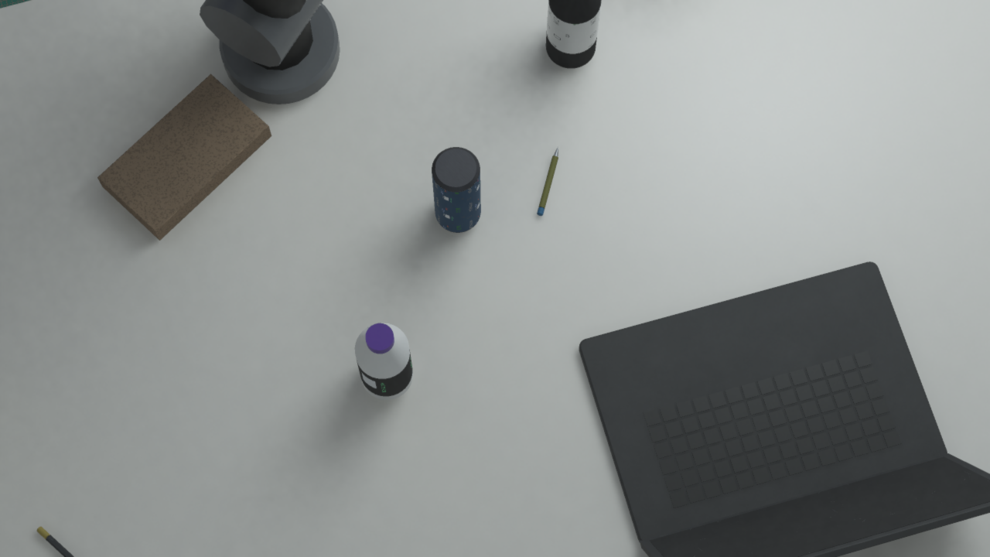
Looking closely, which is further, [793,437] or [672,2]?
[672,2]

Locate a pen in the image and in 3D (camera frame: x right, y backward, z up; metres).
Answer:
(547, 183), at (0.061, -2.100, 0.110)

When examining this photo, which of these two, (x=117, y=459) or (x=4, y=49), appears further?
(x=4, y=49)

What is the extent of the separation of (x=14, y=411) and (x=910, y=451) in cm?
99.4

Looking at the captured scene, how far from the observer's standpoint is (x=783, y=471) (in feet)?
6.506

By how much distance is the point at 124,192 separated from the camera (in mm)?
2071

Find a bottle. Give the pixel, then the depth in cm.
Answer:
[384, 360], 191.4 cm

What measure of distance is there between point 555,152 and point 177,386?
0.511 metres

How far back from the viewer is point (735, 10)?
2.182 m

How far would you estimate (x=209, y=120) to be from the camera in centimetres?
210.0

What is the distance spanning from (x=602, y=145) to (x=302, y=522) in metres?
0.559

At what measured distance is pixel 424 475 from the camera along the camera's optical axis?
1994 millimetres

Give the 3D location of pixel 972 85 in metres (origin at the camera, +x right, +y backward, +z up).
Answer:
(0.567, -2.150, 0.229)

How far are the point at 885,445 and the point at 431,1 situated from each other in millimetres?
748

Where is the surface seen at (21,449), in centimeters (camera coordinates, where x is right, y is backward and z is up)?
(-52.4, -200.3, -18.9)

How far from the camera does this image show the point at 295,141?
6.971ft

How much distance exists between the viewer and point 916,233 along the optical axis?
2.088 m

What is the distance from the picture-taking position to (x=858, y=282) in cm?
205.6
